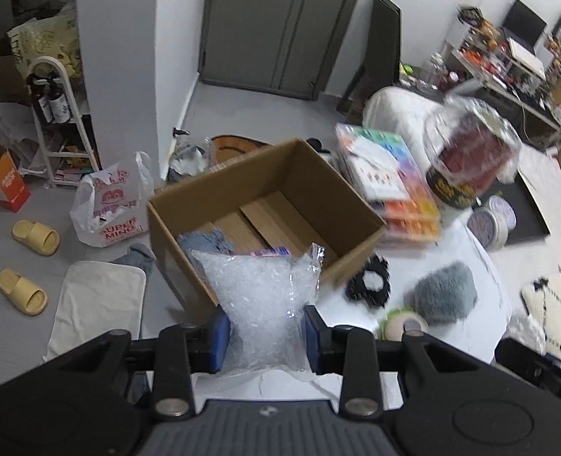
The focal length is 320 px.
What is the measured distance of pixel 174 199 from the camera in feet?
1.017

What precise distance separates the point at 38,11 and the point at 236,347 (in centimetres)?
208.9

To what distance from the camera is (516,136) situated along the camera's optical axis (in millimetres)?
386

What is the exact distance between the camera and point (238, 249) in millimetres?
385

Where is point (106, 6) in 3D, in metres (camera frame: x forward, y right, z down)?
(0.626, -0.463, -0.608)

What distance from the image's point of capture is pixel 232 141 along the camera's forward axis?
1.548 meters

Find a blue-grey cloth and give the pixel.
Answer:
[206,243]

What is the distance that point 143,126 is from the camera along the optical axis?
993 mm

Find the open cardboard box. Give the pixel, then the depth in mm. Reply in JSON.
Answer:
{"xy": [341, 202], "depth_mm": 373}

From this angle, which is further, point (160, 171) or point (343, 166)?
point (160, 171)

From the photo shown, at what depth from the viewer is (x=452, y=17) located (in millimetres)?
1388

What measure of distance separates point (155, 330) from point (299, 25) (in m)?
1.757

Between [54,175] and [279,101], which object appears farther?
[279,101]

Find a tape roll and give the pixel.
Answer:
(404, 325)

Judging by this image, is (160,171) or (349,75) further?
(349,75)

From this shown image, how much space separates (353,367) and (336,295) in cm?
31.7

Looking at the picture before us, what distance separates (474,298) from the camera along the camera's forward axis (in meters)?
0.370

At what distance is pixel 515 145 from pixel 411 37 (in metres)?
1.618

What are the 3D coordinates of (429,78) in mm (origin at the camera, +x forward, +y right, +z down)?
(1434, 783, -783)

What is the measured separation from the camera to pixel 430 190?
0.480m
